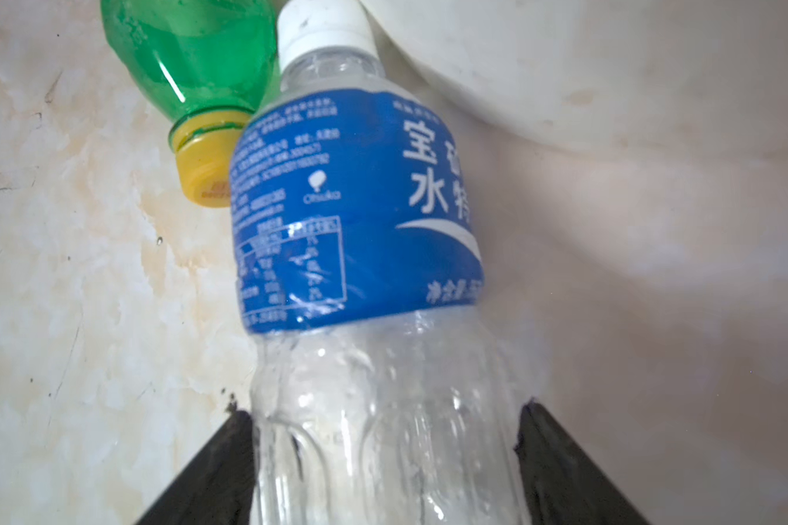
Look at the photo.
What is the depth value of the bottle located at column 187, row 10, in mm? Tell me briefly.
The bottle located at column 187, row 10 has a depth from the camera of 127 millimeters.

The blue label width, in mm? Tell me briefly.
From the image, the width of the blue label is estimated at 53 millimeters.

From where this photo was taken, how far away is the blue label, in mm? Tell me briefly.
The blue label lies at roughly 77 millimeters from the camera.

